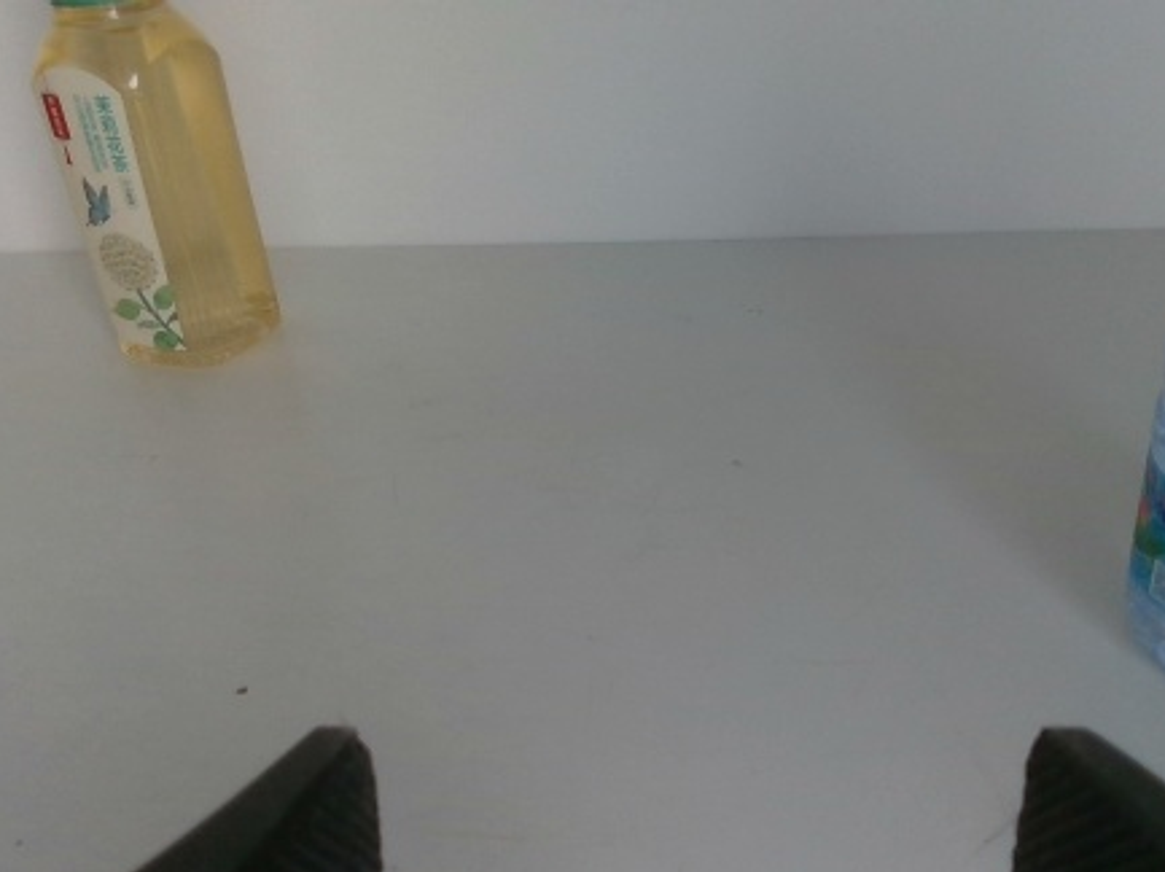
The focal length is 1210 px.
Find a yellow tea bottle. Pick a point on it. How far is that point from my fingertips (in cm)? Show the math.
Where the fingertips would meet: at (703, 806), depth ≈ 11.9 cm
Yellow tea bottle: at (160, 189), depth ≈ 49.3 cm
Ahead = object depth - fingertip depth = 49.3 - 11.9 = 37.4 cm
Right of the fingertips ≈ -19.8 cm
Down from the fingertips ≈ -14.9 cm
Total distance = sqrt(ahead^2 + right^2 + down^2) = sqrt(37.4^2 + (-19.8)^2 + (-14.9)^2) = 44.9 cm
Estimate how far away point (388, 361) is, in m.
0.531
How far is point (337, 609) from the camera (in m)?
0.389
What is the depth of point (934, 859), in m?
0.297
